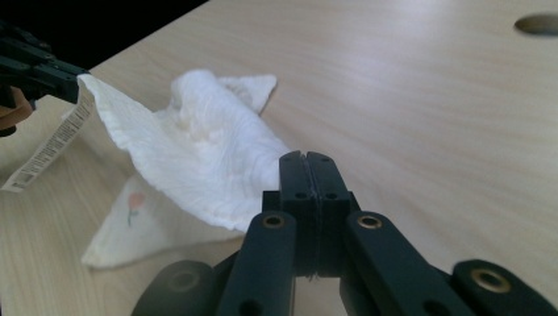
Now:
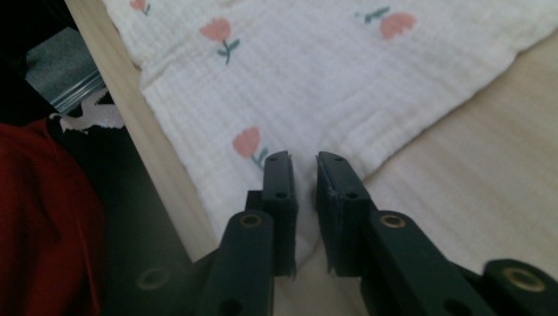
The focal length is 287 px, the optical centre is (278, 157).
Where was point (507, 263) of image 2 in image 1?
on the gripper
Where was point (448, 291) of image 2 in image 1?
on the gripper
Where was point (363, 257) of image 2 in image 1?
on the gripper
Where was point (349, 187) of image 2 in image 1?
on the gripper
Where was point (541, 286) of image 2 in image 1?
on the gripper
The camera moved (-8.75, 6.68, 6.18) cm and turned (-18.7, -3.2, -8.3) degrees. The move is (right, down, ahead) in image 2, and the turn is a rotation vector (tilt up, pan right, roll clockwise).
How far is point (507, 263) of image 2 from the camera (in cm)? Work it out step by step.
Match in image 1: it moves with the camera, so can't triangulate
Depth ≈ 5.6 cm
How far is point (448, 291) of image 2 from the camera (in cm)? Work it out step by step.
Match in image 1: it moves with the camera, so can't triangulate
Depth ≈ 4.8 cm
